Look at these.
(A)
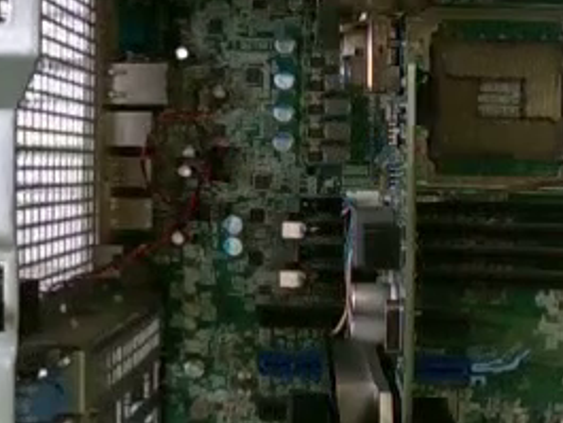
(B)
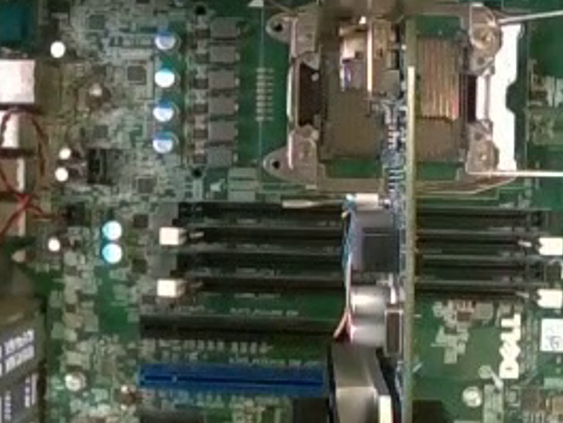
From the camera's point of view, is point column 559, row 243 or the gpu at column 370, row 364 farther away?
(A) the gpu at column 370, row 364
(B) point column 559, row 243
(B)

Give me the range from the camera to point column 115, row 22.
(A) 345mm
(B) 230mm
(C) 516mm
(A)

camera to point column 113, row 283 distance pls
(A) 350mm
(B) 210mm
(A)

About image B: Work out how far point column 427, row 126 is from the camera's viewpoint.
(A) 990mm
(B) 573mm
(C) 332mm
(C)

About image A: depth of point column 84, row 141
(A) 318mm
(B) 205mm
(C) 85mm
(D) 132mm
(A)

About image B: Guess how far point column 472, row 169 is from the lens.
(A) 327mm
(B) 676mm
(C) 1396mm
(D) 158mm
(A)

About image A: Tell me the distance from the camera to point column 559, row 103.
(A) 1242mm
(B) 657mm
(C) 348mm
(C)

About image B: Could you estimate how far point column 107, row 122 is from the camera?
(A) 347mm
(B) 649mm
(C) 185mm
(A)

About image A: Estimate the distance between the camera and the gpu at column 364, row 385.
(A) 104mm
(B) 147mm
(B)

